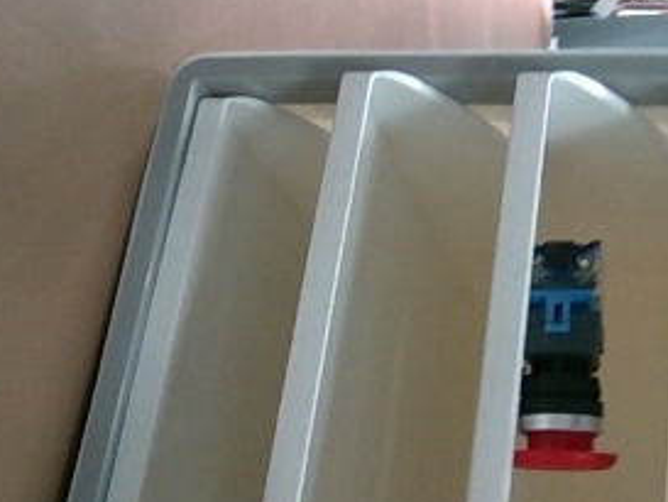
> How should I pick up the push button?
Grip it by its black body so you don't press the red cap.
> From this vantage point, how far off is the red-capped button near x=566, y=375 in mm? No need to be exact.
316 mm.
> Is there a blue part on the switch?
Yes, there is a blue part on its black body.
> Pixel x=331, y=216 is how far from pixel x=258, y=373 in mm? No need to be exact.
73 mm.
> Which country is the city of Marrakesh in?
Marrakesh is in Morocco.
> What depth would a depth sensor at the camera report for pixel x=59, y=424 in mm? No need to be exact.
335 mm.
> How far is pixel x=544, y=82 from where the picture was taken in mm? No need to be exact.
325 mm.
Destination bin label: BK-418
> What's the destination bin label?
BK-418
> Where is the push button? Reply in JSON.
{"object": "push button", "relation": "in", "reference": "grey divided bin"}
